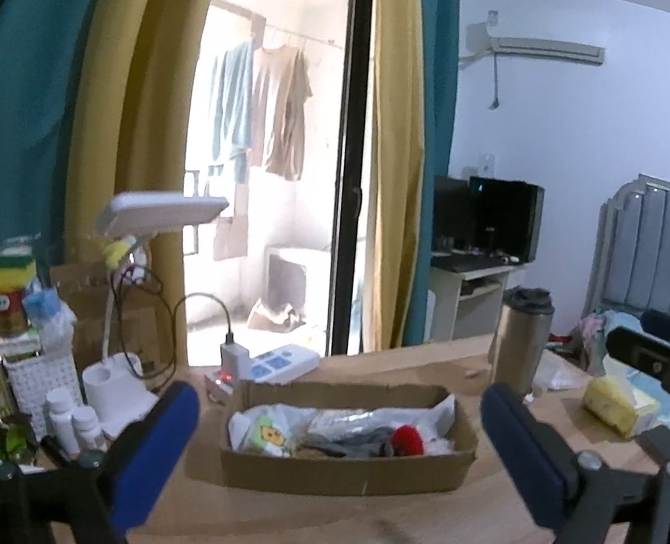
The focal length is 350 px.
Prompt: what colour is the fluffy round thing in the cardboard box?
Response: red

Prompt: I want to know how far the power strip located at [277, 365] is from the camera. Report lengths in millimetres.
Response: 530 millimeters from the camera.

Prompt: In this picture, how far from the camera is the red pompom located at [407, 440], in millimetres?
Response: Its depth is about 311 millimeters.

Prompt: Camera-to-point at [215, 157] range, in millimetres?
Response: The camera is 1613 millimeters from the point at [215, 157].

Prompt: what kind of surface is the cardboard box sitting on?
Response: it's sitting on a light wooden table.

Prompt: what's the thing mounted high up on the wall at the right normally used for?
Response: cooling or heating the room

